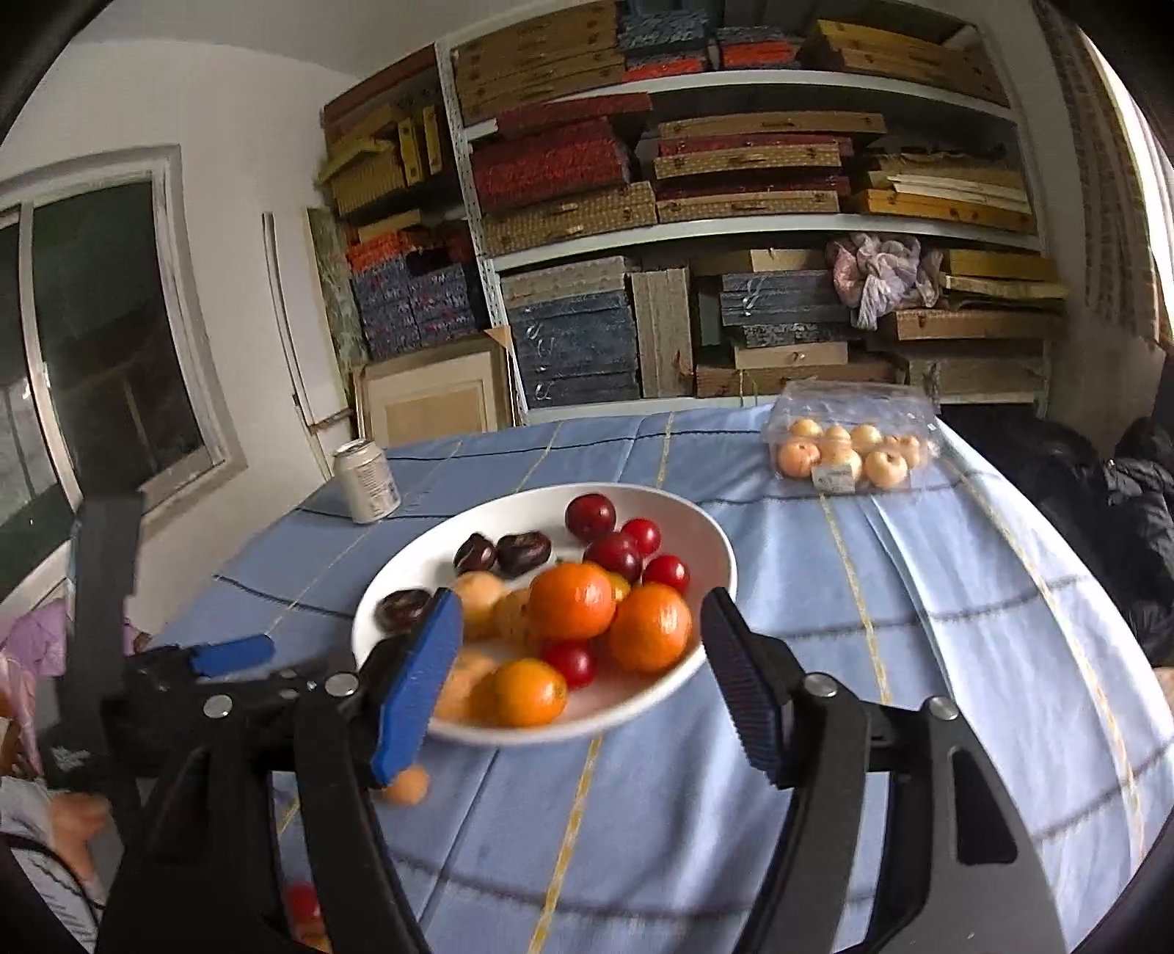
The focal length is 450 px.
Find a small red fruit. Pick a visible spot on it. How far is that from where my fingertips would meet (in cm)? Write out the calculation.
Where the fingertips would meet: pixel (583, 607), depth ≈ 12.9 cm
Small red fruit: pixel (588, 514), depth ≈ 34.4 cm
Forward = object depth - fingertip depth = 34.4 - 12.9 = 21.5 cm
Right of the fingertips ≈ 0.6 cm
Down from the fingertips ≈ -1.3 cm
Distance = √(forward² + right² + down²) = √(21.5² + 0.6² + (-1.3)²) = 21.5 cm
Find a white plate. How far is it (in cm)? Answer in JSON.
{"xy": [703, 551], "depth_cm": 29.1}
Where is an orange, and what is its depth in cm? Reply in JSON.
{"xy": [650, 630], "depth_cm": 20.9}
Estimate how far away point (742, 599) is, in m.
0.273
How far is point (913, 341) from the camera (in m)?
0.968
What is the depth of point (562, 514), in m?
0.388
